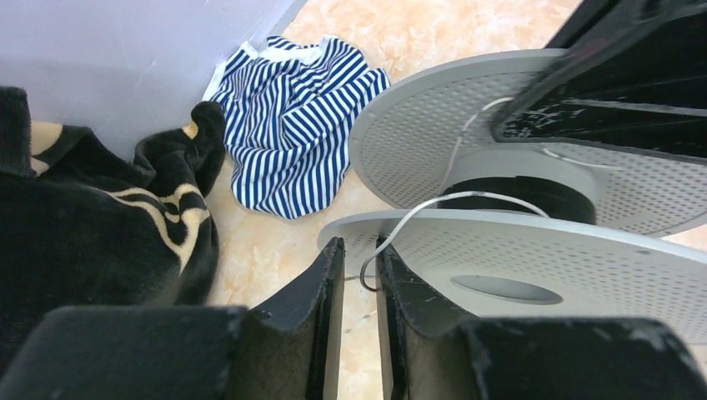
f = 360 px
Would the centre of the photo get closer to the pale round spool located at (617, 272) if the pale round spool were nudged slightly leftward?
Yes
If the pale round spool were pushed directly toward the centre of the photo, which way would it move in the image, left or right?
Left
